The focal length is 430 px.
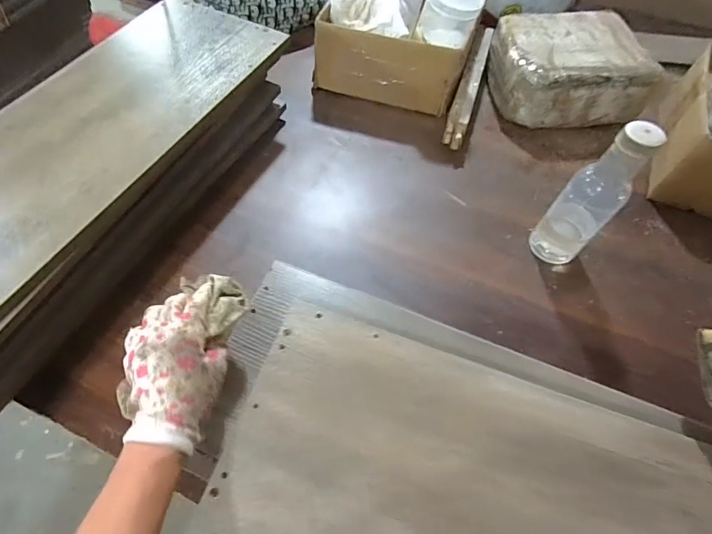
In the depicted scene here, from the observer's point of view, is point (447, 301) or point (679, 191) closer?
point (447, 301)

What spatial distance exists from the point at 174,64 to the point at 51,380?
453mm

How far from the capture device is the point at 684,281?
612 mm

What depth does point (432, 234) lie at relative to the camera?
2.095 ft

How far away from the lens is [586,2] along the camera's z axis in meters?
1.001

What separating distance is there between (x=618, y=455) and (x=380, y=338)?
0.233m

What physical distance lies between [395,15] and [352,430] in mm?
616

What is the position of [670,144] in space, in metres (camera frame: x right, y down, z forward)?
(0.466, -0.184, 0.691)

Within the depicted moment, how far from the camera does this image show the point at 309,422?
400 mm

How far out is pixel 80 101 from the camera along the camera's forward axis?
52.6cm

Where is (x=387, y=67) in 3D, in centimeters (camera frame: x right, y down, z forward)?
(4.8, -33.1, 71.2)

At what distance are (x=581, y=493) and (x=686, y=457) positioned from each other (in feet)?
0.359

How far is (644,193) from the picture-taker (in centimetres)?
73.1

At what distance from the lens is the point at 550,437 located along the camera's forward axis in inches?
16.10

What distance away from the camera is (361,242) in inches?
24.51

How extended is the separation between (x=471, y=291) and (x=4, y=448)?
128.5 cm

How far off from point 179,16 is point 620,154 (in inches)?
25.21

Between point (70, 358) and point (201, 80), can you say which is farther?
point (201, 80)

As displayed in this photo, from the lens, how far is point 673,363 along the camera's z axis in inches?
20.99

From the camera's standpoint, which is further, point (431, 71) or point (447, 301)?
point (431, 71)

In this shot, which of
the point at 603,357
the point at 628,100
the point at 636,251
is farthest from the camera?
the point at 628,100

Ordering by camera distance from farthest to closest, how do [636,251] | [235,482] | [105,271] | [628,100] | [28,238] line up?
1. [628,100]
2. [636,251]
3. [105,271]
4. [28,238]
5. [235,482]

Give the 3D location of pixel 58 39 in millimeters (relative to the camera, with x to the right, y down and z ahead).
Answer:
(-839, -639, 1111)
